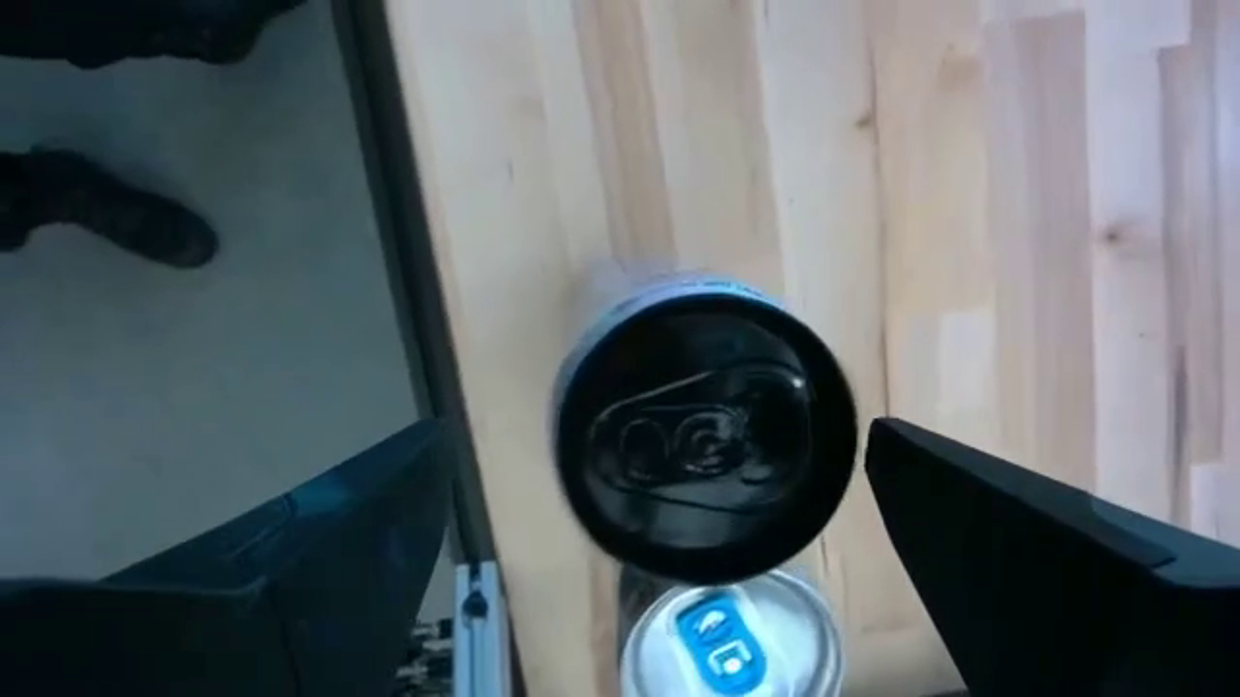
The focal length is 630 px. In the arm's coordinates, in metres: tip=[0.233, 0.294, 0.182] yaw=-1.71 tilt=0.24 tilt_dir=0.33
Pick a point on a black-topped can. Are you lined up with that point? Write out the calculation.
Black-topped can: at (708, 436)
Spot straight below the gripper: (678, 446)
Offset right in the picture ≈ 0.006 m
Offset up in the picture ≈ 0.002 m
Picture right, in the arm's axes = (cos(yaw), sin(yaw)) = (cos(-1.71), sin(-1.71)) = (-0.139, -0.990)
Picture up, in the arm's axes = (-sin(yaw), cos(yaw)) = (0.990, -0.139)
Move = offset right × picture right + offset up × picture up = 0.006 × (-0.139, -0.990) + 0.002 × (0.990, -0.139) = (0.001, -0.006) m
Target = tip + move = (0.233, 0.294) + (0.001, -0.006) = (0.234, 0.288) m
Length of the move = √(0.001² + (-0.006)²) = 0.006 m
Lined up (within 0.02 m)? 0.006 < 0.02, so yes
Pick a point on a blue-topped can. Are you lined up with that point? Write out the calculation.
Blue-topped can: at (727, 649)
Spot straight below the gripper: (678, 446)
Offset right in the picture ≈ 0.012 m
Offset up in the picture ≈ -0.054 m
Picture right, in the arm's axes = (cos(yaw), sin(yaw)) = (cos(-1.71), sin(-1.71)) = (-0.139, -0.990)
Picture up, in the arm's axes = (-sin(yaw), cos(yaw)) = (0.990, -0.139)
Move = offset right × picture right + offset up × picture up = 0.012 × (-0.139, -0.990) + (-0.054) × (0.990, -0.139) = (-0.055, -0.004) m
Target = tip + move = (0.233, 0.294) + (-0.055, -0.004) = (0.178, 0.290) m
Length of the move = √((-0.055)² + (-0.004)²) = 0.055 m
Lined up (within 0.02 m)? 0.055 ≥ 0.02, so no
